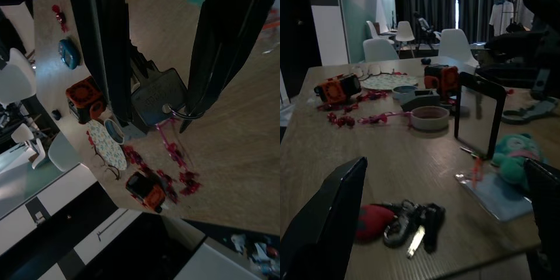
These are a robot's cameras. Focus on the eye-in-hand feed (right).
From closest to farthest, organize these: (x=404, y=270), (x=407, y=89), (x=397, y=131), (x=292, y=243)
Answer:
1. (x=292, y=243)
2. (x=404, y=270)
3. (x=397, y=131)
4. (x=407, y=89)

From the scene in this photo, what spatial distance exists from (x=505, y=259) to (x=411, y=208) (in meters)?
0.115

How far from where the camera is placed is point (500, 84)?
0.280 meters

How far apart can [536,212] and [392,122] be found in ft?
1.622

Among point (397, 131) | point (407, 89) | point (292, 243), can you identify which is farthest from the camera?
point (407, 89)

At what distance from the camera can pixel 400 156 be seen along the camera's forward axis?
0.444 metres

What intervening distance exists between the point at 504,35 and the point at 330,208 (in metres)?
0.258

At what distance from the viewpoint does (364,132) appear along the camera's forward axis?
53.0 cm

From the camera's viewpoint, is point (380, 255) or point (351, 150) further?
point (351, 150)

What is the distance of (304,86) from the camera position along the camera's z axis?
841 mm

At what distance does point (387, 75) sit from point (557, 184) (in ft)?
2.863

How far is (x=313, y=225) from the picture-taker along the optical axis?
0.068 meters

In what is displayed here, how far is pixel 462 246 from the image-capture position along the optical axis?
0.278 m

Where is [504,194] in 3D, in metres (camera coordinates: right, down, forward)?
(0.112, 0.073, 0.347)

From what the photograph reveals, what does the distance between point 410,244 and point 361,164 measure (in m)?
0.205

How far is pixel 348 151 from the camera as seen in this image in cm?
46.1

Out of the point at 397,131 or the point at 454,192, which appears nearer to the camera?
the point at 454,192

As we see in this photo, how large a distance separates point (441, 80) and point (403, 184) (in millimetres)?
375

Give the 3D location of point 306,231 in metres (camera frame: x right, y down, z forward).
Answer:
(-0.028, 0.023, 0.067)

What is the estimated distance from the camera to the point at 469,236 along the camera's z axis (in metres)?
0.291

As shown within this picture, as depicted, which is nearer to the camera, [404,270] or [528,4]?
[528,4]

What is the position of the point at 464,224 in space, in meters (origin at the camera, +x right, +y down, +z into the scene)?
(0.052, 0.098, 0.306)

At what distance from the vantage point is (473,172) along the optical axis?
0.397 metres
